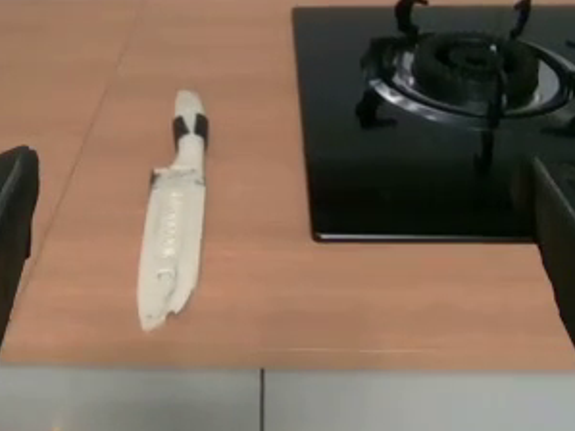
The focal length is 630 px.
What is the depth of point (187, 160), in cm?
48.1
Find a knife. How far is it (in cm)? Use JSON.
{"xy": [170, 260], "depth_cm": 40.3}
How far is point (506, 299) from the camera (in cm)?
38.9
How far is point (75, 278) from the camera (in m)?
0.41
